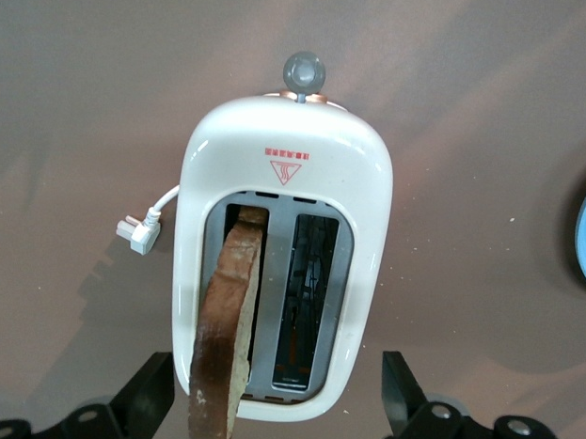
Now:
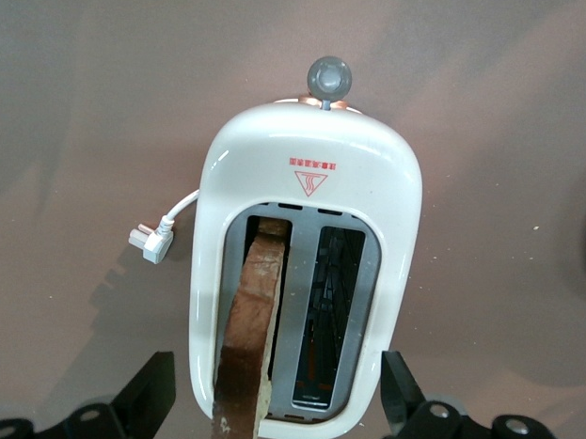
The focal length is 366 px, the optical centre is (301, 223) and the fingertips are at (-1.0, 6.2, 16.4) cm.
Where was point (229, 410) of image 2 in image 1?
[205, 383]
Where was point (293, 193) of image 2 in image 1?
[270, 182]
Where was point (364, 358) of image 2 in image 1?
[339, 341]
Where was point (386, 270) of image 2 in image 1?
[358, 256]
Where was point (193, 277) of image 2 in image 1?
[174, 263]
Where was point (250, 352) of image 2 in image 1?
[224, 328]
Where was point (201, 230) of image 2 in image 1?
[182, 218]
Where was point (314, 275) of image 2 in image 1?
[292, 262]
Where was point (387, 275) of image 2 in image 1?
[359, 261]
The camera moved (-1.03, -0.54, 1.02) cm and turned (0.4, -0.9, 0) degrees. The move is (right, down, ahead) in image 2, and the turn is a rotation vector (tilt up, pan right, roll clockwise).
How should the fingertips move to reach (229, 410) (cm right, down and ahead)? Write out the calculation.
Match in image 1: (205, 383)
Lens distortion: small
With the camera's turn undone = (205, 383) rotated by (-0.4, 0.9, 0) degrees = (211, 385)
Disparity in y = 385 - 410 = -25 px
Pixels from centre = 385 - 223 = 162 px
Depth = (focal length * move down - pixels from centre * move ahead) / disparity = (366 * (-0.54) - 162 * 1.02) / (-25) = (-197.64 - 165.24) / (-25) = -362.88 / (-25) = 14.5 cm
Right of the camera = (x - centre x) * depth / focal length = (229 - 301) * 14.5 / 366 = -2.9 cm
Down from the camera = (y - centre y) * depth / focal length = (410 - 223) * 14.5 / 366 = 7.4 cm
Offset = (right, down, depth) - fingertips = (-2.9, 7.4, 14.5) - (-1.0, 6.2, 16.4) = (-1.9, 1.2, -1.9) cm
Between the fingers? maybe
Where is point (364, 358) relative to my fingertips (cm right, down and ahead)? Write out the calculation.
Match in image 1: (339, 341)
Lens distortion: small
With the camera's turn undone = (339, 341) rotated by (-0.4, 0.9, 0) degrees = (345, 344)
Disparity in x = 345 - 364 = -19 px
Pixels from centre = 345 - 301 = 44 px
Depth = (focal length * move right - pixels from centre * move ahead) / disparity = (366 * (-1.03) - 44 * 1.02) / (-19) = (-376.98 - 44.88) / (-19) = -421.86 / (-19) = 22.2 cm
Right of the camera = (x - centre x) * depth / focal length = (364 - 301) * 22.2 / 366 = 3.8 cm
Down from the camera = (y - centre y) * depth / focal length = (358 - 223) * 22.2 / 366 = 8.2 cm
Offset = (right, down, depth) - fingertips = (3.8, 8.2, 22.2) - (-1.0, 6.2, 16.4) = (4.8, 2.0, 5.8) cm
Between the fingers? no
